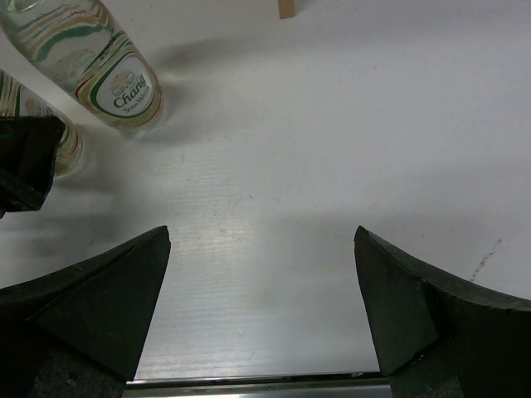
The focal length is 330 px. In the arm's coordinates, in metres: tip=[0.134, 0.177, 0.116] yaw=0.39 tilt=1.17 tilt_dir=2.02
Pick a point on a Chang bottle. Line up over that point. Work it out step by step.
Chang bottle: pixel (70, 39)
Spot straight below the gripper: (288, 261)
Gap right in the picture ≈ -0.126 m
Gap up in the picture ≈ 0.131 m
Picture right, in the arm's axes = (cos(yaw), sin(yaw)) = (cos(0.39), sin(0.39)) = (0.925, 0.380)
Picture up, in the arm's axes = (-sin(yaw), cos(yaw)) = (-0.380, 0.925)
Move = gap right × picture right + gap up × picture up = -0.126 × (0.925, 0.380) + 0.131 × (-0.380, 0.925) = (-0.166, 0.073) m
Target = tip + move = (0.134, 0.177) + (-0.166, 0.073) = (-0.032, 0.250) m
Distance to move = √((-0.166)² + 0.073²) = 0.181 m
Lined up before the move (within 0.02 m)? 0.181 ≥ 0.02, so no
